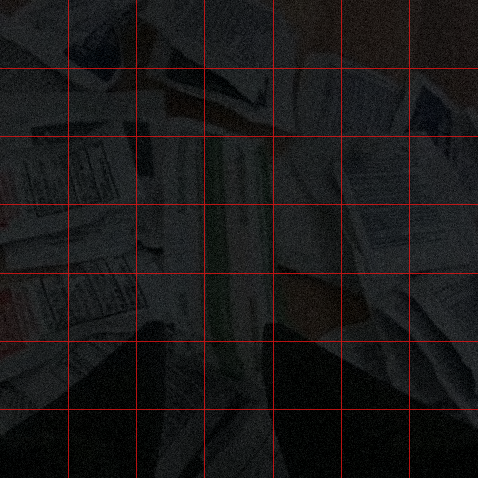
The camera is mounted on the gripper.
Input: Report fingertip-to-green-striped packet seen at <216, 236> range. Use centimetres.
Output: 4.0
